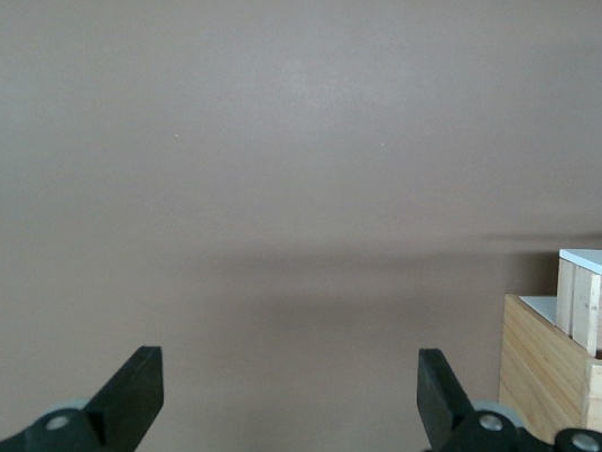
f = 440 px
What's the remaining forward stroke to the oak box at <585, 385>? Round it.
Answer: 9 inches
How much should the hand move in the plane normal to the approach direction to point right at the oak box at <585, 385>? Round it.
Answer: 10 inches to the right; 5 inches down
